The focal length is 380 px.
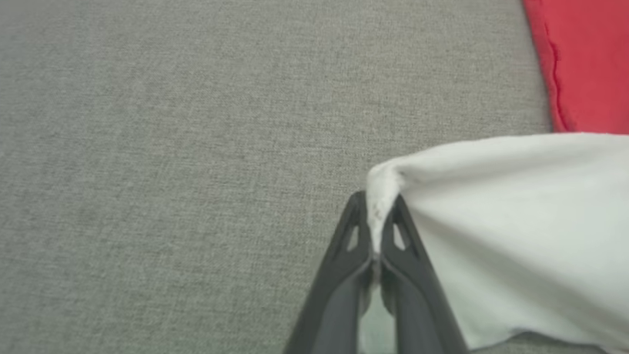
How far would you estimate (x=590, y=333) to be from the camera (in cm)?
11.0

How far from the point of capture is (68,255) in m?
0.148

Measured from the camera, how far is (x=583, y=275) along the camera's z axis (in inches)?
3.76

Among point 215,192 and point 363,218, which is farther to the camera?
point 215,192

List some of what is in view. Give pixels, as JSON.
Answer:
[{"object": "white sleeve", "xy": [560, 237]}]

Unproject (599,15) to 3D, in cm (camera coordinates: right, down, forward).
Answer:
(17.4, -9.9, 20.7)

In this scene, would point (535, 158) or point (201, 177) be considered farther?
point (201, 177)

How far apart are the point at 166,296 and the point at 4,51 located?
20.7cm

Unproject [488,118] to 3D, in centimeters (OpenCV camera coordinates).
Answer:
(8.2, -2.8, 16.9)

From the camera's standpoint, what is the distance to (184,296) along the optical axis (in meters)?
0.136

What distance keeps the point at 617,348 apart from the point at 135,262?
6.63 inches

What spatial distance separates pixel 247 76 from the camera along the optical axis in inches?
7.85

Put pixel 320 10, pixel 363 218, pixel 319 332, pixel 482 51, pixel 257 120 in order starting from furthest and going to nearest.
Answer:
pixel 320 10 > pixel 482 51 > pixel 257 120 > pixel 363 218 > pixel 319 332

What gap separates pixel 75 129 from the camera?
186mm

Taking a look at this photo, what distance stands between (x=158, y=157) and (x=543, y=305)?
0.524 feet

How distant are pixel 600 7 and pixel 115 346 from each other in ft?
0.999

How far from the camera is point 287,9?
238 mm

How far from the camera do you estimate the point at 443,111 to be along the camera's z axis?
6.86 inches
